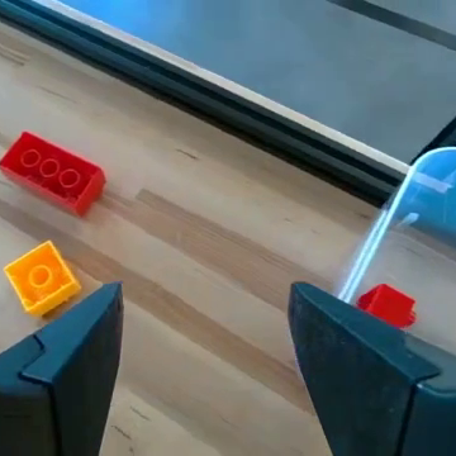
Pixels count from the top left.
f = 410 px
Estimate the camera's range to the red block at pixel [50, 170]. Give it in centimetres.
27.5 cm.
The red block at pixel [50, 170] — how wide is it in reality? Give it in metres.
Maybe 0.034 m.
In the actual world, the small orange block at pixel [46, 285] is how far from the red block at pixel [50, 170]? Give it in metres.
Close to 0.081 m.
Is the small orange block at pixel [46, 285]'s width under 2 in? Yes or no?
yes
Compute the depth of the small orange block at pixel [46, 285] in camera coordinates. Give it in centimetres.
It's about 24.1 cm away.
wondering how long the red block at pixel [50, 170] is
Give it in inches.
2.7 in end to end.
